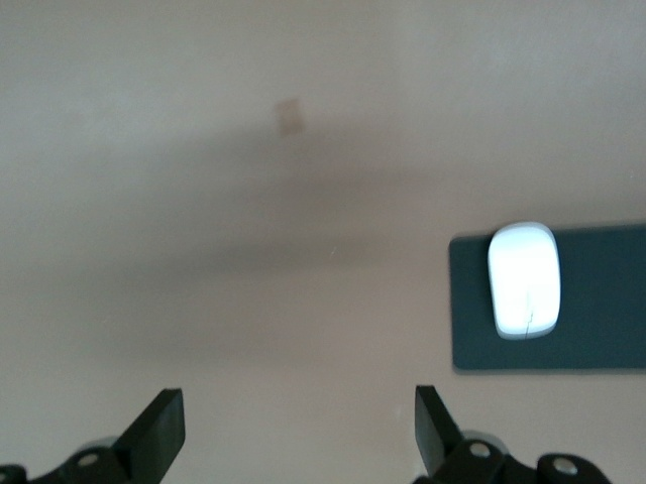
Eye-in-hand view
Estimate how much forward motion is left before the fingertips draw even with the white mouse. Answer in meters. Format: JSON Answer: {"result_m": 0.196}
Which way should you move, and how far in each direction, so you point directly at the white mouse? Answer in meters. Format: JSON Count right and down as positive. Answer: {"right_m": 0.190, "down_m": -0.040}
